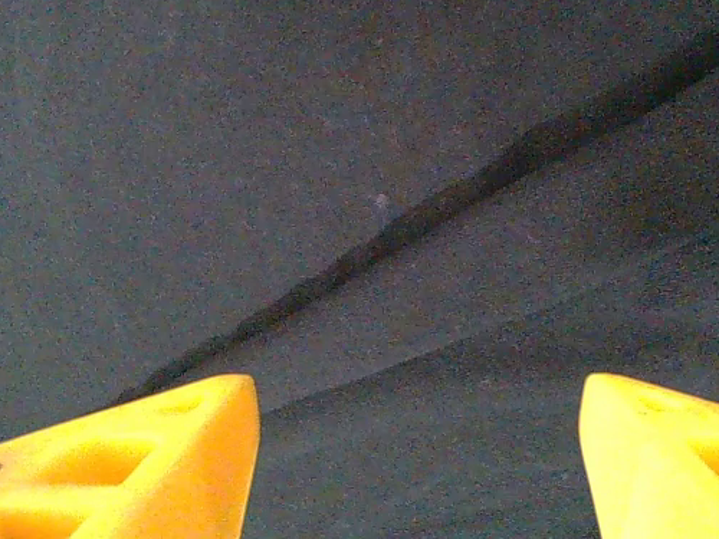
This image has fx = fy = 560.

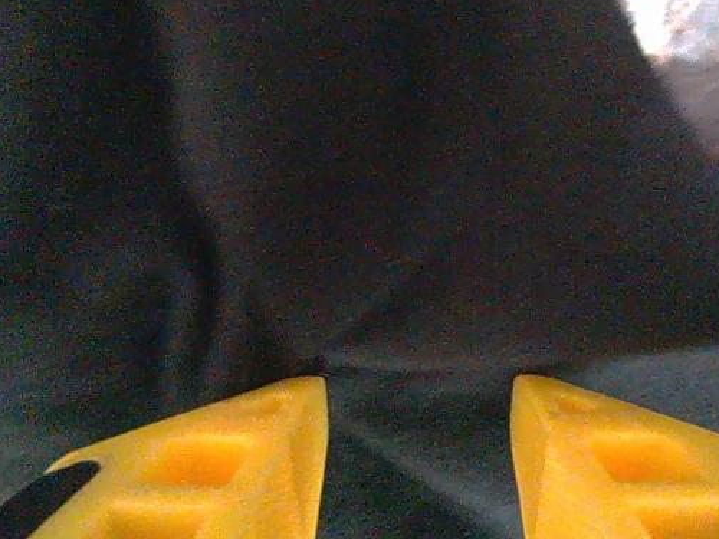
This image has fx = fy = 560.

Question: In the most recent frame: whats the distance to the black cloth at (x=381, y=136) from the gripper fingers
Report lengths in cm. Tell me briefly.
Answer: Looks like 4.5 cm.

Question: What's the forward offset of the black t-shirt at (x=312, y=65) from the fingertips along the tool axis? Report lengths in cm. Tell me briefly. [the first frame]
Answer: 7.5 cm in the pointing direction.

